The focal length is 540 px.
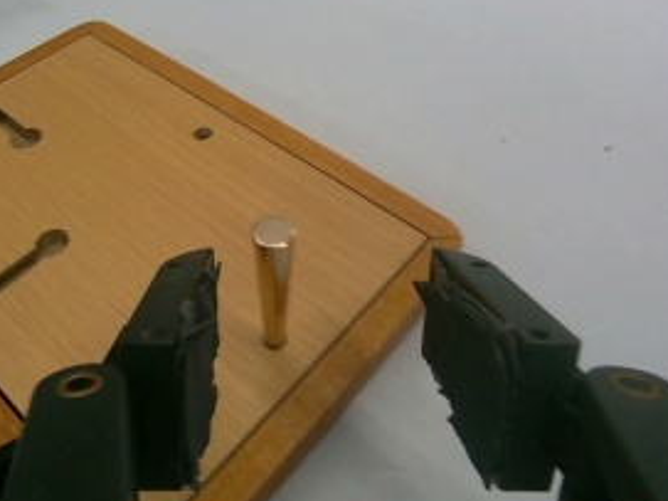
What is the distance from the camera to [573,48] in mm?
243

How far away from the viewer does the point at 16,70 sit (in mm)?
200

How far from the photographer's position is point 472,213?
0.185 metres

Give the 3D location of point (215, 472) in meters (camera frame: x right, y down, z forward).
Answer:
(-0.028, 0.052, 0.121)

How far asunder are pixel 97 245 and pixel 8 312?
1.23 inches

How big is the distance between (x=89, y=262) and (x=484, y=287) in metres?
0.117

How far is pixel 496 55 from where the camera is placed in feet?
0.780

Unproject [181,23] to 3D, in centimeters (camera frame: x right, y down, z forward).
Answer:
(-7.2, -10.7, 24.7)

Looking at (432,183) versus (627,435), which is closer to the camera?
(627,435)

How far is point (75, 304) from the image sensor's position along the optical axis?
0.145 m

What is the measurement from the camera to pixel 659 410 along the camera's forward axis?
64mm

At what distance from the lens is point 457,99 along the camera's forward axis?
0.722 feet

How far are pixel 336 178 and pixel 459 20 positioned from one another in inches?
4.97

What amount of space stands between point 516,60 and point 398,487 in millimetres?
184

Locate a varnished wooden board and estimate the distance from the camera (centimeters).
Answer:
(114, 201), 16.6 centimeters

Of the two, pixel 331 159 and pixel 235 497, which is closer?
pixel 235 497

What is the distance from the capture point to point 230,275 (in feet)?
0.500

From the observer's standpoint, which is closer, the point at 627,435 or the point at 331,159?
the point at 627,435
